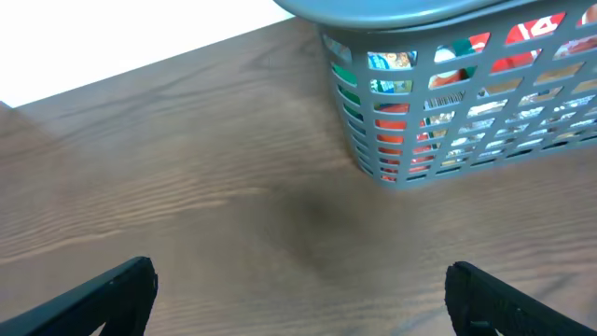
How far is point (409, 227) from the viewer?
0.35 metres

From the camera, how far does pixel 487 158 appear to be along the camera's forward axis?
0.997 ft

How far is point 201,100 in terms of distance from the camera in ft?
1.71

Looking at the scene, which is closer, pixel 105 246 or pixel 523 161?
pixel 523 161

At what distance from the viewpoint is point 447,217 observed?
1.126 ft

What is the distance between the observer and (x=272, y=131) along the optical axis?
0.46 metres

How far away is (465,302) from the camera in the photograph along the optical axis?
83 mm

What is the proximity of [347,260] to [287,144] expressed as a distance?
18.4cm

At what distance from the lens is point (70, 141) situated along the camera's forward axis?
1.782 feet

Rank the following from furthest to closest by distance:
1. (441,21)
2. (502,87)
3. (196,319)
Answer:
(196,319)
(502,87)
(441,21)

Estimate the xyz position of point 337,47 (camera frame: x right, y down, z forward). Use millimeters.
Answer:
(21, -70, 174)

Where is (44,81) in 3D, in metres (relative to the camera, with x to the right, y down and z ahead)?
(-0.514, -0.174, 0.601)

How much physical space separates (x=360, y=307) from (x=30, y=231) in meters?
0.50

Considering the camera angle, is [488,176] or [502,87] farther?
[488,176]

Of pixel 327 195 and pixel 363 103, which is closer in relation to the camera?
pixel 363 103

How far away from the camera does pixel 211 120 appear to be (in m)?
0.49

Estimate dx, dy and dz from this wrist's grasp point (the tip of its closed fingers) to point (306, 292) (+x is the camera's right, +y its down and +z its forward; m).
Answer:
(0.008, 0.104, 0.241)

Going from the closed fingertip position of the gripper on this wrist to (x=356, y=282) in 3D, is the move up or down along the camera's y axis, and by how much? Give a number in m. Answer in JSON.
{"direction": "down", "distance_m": 0.091}

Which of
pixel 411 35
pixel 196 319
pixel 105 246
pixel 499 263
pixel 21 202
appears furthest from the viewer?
pixel 21 202

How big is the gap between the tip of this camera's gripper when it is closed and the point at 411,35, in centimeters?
12.1

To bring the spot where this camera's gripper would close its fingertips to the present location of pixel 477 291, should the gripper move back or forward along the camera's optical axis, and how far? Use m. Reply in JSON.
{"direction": "back", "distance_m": 0.018}

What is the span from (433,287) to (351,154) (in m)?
0.19

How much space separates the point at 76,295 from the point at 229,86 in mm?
492

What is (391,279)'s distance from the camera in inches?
12.79

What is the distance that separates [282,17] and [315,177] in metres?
0.35

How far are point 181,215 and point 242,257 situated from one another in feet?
0.37

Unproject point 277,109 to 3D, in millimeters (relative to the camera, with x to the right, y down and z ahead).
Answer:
(-36, -92, 475)
